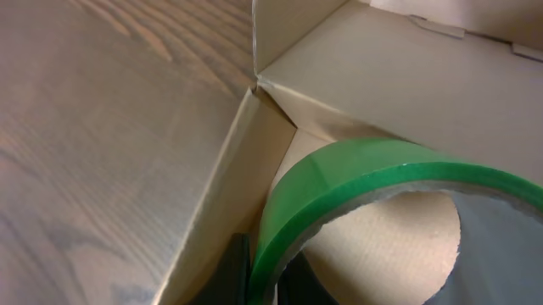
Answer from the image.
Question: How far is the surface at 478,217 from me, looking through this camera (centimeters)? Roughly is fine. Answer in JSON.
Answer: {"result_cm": 17}

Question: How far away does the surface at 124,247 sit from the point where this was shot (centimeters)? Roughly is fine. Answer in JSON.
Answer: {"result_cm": 26}

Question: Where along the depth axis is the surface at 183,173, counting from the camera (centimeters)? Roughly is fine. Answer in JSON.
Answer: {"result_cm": 25}

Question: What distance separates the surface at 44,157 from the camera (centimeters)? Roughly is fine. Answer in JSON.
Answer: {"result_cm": 30}

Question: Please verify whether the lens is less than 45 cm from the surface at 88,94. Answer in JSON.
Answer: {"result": true}

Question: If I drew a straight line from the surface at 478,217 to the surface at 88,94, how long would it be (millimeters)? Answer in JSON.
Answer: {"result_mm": 358}

